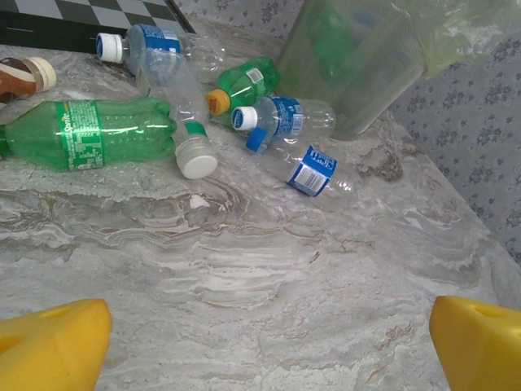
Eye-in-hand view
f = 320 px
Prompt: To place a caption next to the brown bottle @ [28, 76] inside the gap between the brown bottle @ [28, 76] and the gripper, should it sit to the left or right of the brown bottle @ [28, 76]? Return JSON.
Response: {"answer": "right"}

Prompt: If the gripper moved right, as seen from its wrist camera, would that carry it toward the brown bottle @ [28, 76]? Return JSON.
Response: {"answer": "no"}

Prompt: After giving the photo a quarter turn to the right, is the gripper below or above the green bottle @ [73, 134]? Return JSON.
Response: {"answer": "below"}

